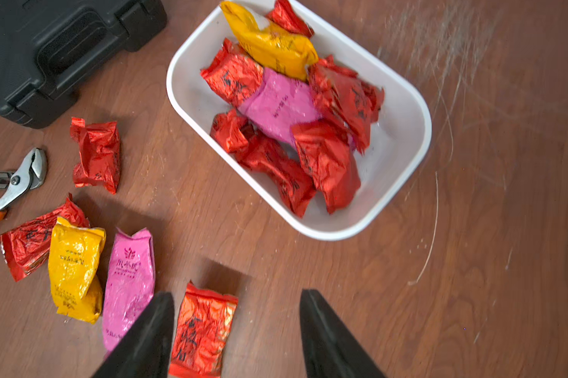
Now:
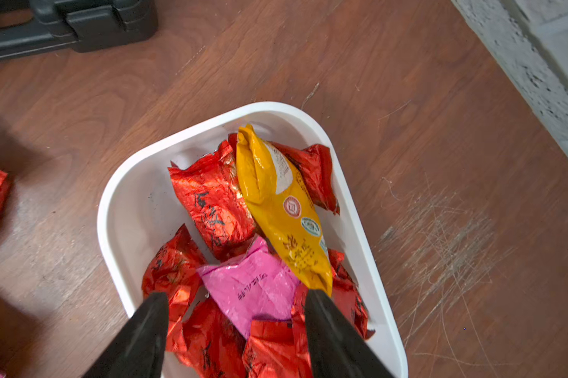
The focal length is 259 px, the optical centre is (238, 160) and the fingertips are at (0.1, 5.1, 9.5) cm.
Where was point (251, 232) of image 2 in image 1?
[263, 73]
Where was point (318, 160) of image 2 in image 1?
[280, 6]
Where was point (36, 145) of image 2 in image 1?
[126, 114]
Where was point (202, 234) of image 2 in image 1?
[238, 105]
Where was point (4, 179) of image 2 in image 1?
[116, 129]
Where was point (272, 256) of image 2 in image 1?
[281, 76]
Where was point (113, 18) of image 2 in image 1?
[142, 9]
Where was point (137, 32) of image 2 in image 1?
[156, 20]
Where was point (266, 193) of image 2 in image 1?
[253, 31]
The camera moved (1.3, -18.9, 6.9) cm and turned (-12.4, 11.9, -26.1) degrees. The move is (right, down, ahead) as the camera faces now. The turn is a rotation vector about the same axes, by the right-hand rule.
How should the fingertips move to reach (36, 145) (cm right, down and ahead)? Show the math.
Same point in image 1: (126, 114)
Lens distortion: small
Without the rotation = (126, 114) rotated by (12.4, -11.9, 26.1) degrees = (97, -25)
Shift in y = -25 - 145 = -170 px
Pixels from centre = -25 - 160 = -185 px
Depth = (focal length × move down - pixels from centre × move ahead) / shift = (259 × (-18.9) - (-185) × 6.9) / (-170) = (-4895.1 - (-1276.5)) / (-170) = -3618.6 / (-170) = 21.3 cm
Right of the camera = (x - centre x) × depth / focal length = (36 - 238) × 21.3 / 259 = -16.6 cm
Down from the camera = (y - centre y) × depth / focal length = (145 - 160) × 21.3 / 259 = -1.2 cm
From the fingertips = (right, down, depth) - fingertips = (-16.6, -1.2, 21.3) - (0.1, 5.1, 9.5) = (-16.7, -6.3, 11.8) cm
Between the fingers? no
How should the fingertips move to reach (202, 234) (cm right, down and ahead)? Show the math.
Same point in image 1: (238, 105)
Lens distortion: small
Without the rotation = (238, 105) rotated by (12.4, -11.9, 26.1) degrees = (223, 37)
Shift in y = 37 - 234 = -197 px
Pixels from centre = 37 - 160 = -123 px
Depth = (focal length × move down - pixels from centre × move ahead) / shift = (259 × (-18.9) - (-123) × 6.9) / (-197) = (-4895.1 - (-848.7)) / (-197) = -4046.4 / (-197) = 20.5 cm
Right of the camera ≈ -2.9 cm
Down from the camera ≈ 5.5 cm
From the fingertips = (right, down, depth) - fingertips = (-2.9, 5.5, 20.5) - (0.1, 5.1, 9.5) = (-3.0, 0.4, 11.0) cm
Between the fingers? no
